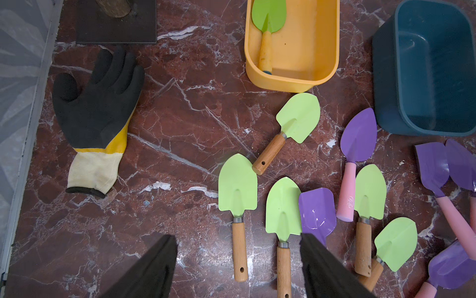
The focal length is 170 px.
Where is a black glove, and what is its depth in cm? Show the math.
Position in the image: (95, 110)
Edge pixels: (68, 192), (107, 50)
Size in the image = sqrt((107 - 68)^2 + (192 - 50)^2) = 147 px
True size: about 23.4 cm
Distance = focal length * true size / size in the image = 170 * 23.4 / 147 = 27.1 cm
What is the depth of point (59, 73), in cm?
30.4
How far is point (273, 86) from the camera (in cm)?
30.4
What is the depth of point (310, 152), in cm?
33.3
